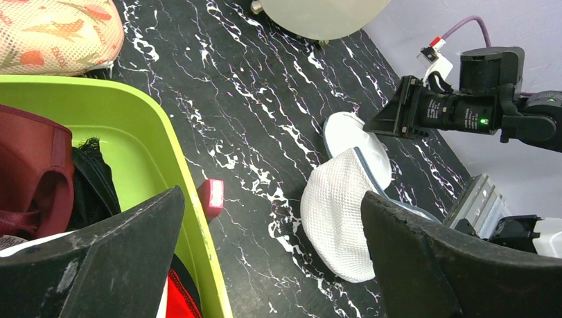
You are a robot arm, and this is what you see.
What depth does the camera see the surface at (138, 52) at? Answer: Approx. 16.3 in.
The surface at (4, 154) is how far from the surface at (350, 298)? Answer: Approx. 16.7 in.
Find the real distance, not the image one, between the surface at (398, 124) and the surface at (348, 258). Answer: Approx. 10.0 in.
